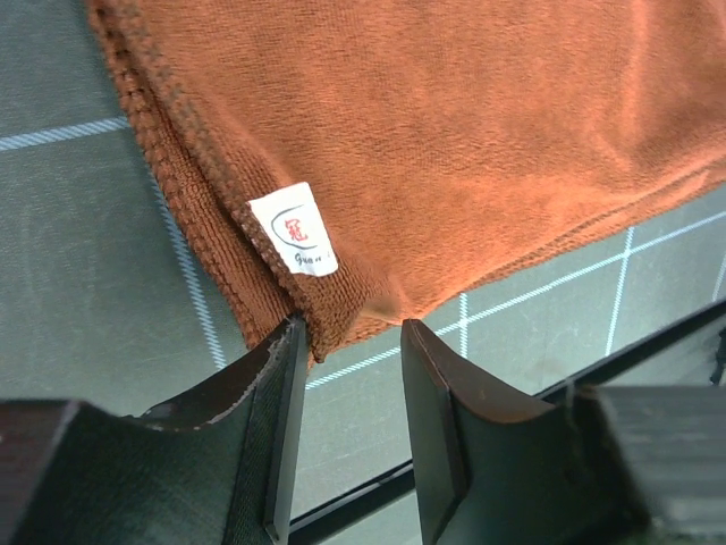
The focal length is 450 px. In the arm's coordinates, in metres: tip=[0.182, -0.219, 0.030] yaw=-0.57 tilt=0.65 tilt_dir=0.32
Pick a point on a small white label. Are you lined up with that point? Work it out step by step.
Small white label: at (288, 215)
Going straight down, the gripper lands at: (352, 327)
Error right in the image ≈ -0.018 m
Error up in the image ≈ 0.039 m
Image right, in the arm's axes = (cos(yaw), sin(yaw)) = (cos(-0.57), sin(-0.57)) = (0.842, -0.540)
Image up, in the arm's axes = (-sin(yaw), cos(yaw)) = (0.540, 0.842)
Move = error right * image right + error up * image up = -0.018 * (0.842, -0.540) + 0.039 * (0.540, 0.842) = (0.006, 0.043) m
Target = tip + move = (0.182, -0.219) + (0.006, 0.043) = (0.188, -0.176) m
Distance to move = sqrt(0.006^2 + 0.043^2) = 0.043 m
Lined up (within 0.02 m)? 0.043 >= 0.02, so no
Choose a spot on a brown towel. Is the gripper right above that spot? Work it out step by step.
Brown towel: at (470, 139)
Going straight down, the gripper lands at: (352, 327)
Error right in the image ≈ 0.052 m
Error up in the image ≈ 0.058 m
Image right, in the arm's axes = (cos(yaw), sin(yaw)) = (cos(-0.57), sin(-0.57)) = (0.842, -0.540)
Image up, in the arm's axes = (-sin(yaw), cos(yaw)) = (0.540, 0.842)
Move = error right * image right + error up * image up = 0.052 * (0.842, -0.540) + 0.058 * (0.540, 0.842) = (0.075, 0.021) m
Target = tip + move = (0.182, -0.219) + (0.075, 0.021) = (0.257, -0.198) m
Distance to move = sqrt(0.075^2 + 0.021^2) = 0.078 m
Lined up (within 0.02 m)? 0.078 >= 0.02, so no
